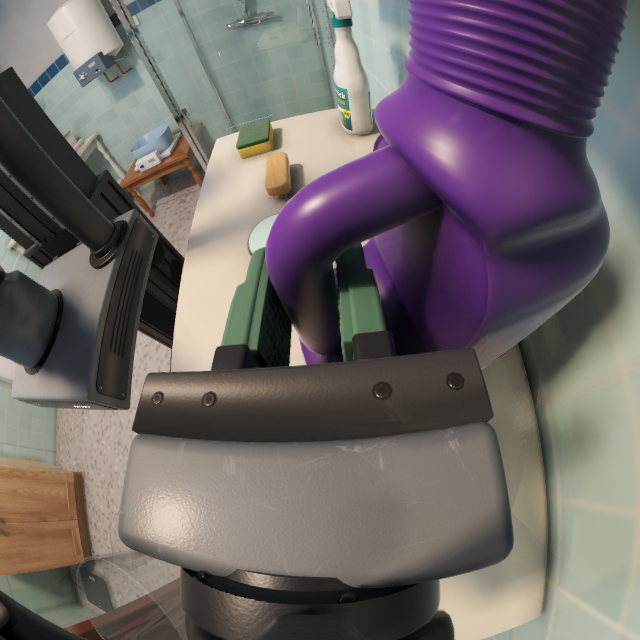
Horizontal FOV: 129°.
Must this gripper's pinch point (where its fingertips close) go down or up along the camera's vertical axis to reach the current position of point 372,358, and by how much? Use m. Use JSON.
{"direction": "down", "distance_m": 0.032}

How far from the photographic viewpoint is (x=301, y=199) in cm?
7.2

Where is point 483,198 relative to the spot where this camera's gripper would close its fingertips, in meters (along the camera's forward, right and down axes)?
(-0.081, 0.038, -0.004)

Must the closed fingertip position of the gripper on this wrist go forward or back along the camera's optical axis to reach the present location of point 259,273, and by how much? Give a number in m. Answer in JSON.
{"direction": "back", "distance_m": 0.025}

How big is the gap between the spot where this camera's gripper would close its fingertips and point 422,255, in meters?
0.054

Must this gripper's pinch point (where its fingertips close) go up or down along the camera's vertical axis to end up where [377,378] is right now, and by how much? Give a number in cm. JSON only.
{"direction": "down", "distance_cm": 3.5}

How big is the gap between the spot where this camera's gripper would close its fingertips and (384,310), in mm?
44

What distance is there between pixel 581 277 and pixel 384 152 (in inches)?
3.16

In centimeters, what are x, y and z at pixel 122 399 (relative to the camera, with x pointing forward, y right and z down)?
(30.5, -26.4, 10.6)

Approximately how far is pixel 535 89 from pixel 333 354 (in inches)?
5.57

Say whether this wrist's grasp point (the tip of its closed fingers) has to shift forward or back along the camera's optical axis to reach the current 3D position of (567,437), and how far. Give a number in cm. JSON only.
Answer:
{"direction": "forward", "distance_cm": 4.1}

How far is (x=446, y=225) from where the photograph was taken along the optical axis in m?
0.072

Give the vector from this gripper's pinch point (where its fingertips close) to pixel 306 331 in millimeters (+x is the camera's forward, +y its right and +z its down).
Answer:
(-5, -2, 26)

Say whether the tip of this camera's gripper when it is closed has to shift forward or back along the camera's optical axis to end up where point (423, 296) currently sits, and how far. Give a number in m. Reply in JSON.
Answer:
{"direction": "back", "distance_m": 0.024}

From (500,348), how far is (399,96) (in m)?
0.111

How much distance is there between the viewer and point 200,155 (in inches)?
46.88

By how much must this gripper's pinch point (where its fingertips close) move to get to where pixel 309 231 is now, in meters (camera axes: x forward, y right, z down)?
(-0.057, 0.001, -0.002)

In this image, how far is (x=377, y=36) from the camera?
39.1 cm

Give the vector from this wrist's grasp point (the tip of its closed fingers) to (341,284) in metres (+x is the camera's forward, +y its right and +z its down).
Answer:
(-0.034, 0.011, 0.009)

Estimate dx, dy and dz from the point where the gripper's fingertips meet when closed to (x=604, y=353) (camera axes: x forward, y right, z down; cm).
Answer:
(0.0, 20.9, 4.6)
